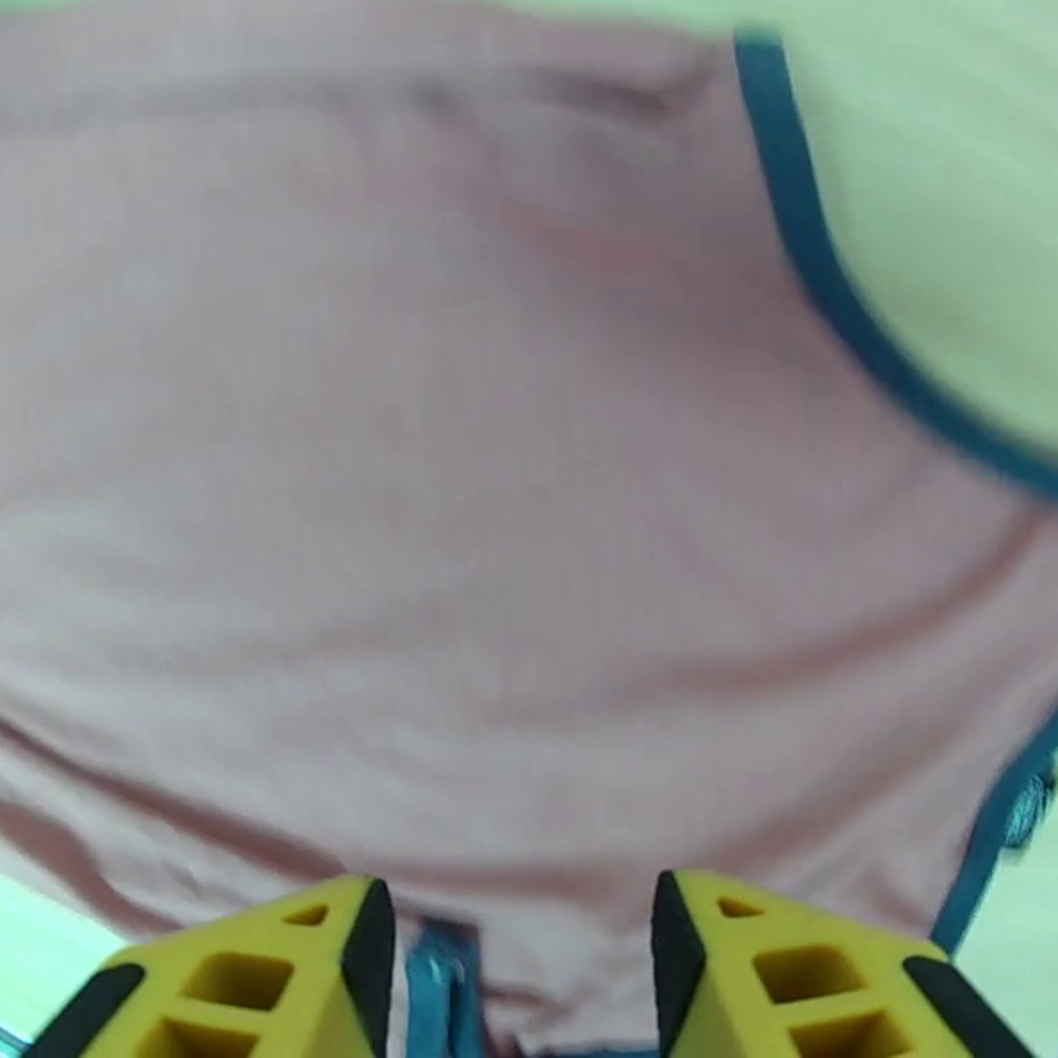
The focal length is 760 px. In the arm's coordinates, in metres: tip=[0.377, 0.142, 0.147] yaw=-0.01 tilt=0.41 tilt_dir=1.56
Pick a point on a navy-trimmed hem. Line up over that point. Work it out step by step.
Navy-trimmed hem: pixel (764, 72)
Going straight down, the gripper lands at: (519, 666)
Gap right in the picture ≈ 0.085 m
Gap up in the picture ≈ 0.200 m
Picture right, in the arm's axes = (cos(yaw), sin(yaw)) = (cos(-0.01), sin(-0.01)) = (1.000, -0.010)
Picture up, in the arm's axes = (-sin(yaw), cos(yaw)) = (0.010, 1.000)
Move = gap right × picture right + gap up × picture up = 0.085 × (1.000, -0.010) + 0.200 × (0.010, 1.000) = (0.087, 0.199) m
Target = tip + move = (0.377, 0.142) + (0.087, 0.199) = (0.464, 0.341) m
Length of the move = √(0.087² + 0.199²) = 0.217 m
Lined up before the move (within 0.02 m)? 0.217 ≥ 0.02, so no
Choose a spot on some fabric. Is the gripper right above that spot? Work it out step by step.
Fabric: pixel (396, 461)
Going straight down, the gripper lands at: (519, 666)
Gap right in the picture ≈ -0.037 m
Gap up in the picture ≈ 0.063 m
Picture right, in the arm's axes = (cos(yaw), sin(yaw)) = (cos(-0.01), sin(-0.01)) = (1.000, -0.010)
Picture up, in the arm's axes = (-sin(yaw), cos(yaw)) = (0.010, 1.000)
Move = gap right × picture right + gap up × picture up = -0.037 × (1.000, -0.010) + 0.063 × (0.010, 1.000) = (-0.036, 0.063) m
Target = tip + move = (0.377, 0.142) + (-0.036, 0.063) = (0.341, 0.205) m
Length of the move = √((-0.036)² + 0.063²) = 0.073 m
Lined up (within 0.02 m)? 0.073 ≥ 0.02, so no
